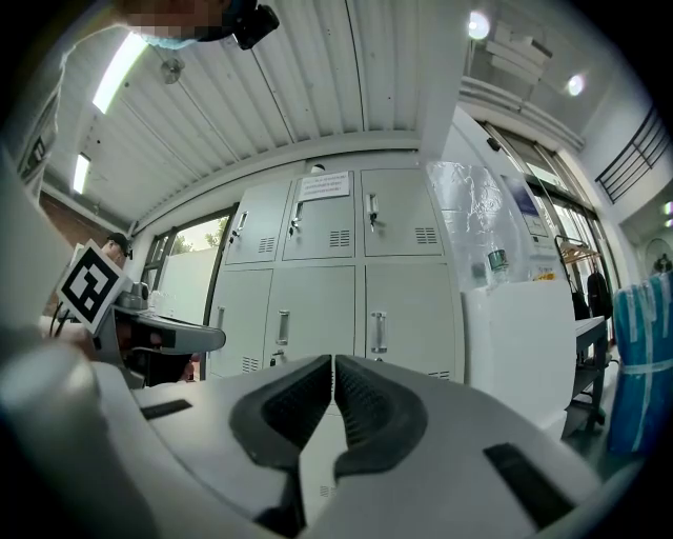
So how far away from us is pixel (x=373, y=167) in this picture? 0.602 m.
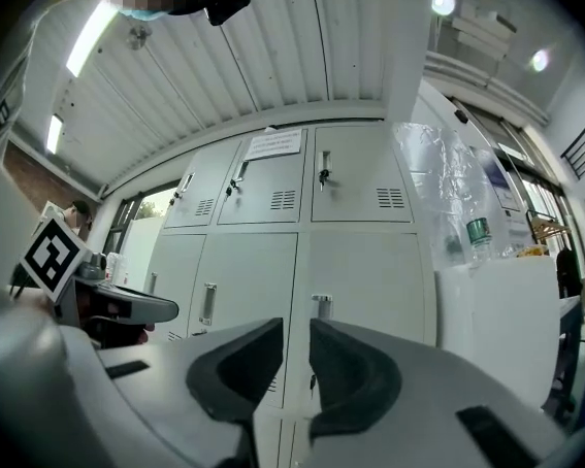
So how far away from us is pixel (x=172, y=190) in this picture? 1.874 m.
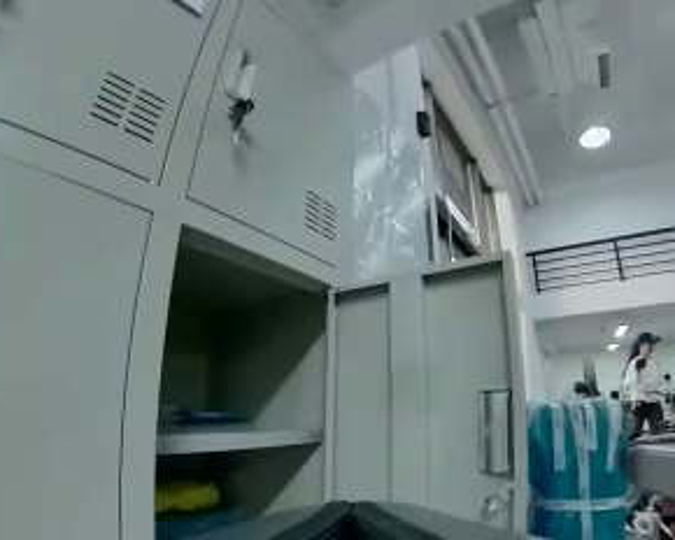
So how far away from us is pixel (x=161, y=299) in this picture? 0.294 m.
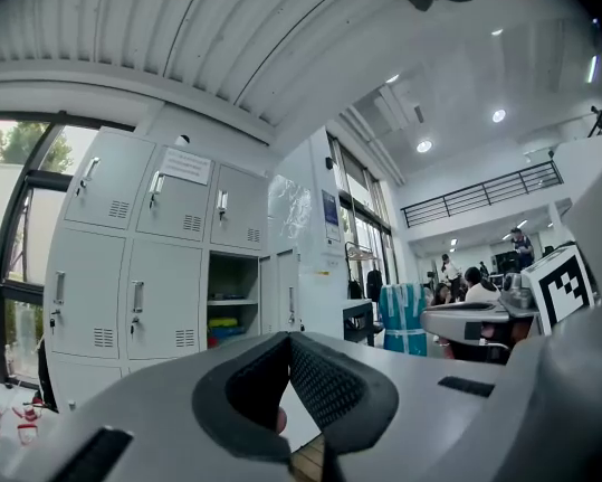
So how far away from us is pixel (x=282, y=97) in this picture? 1.306 m.
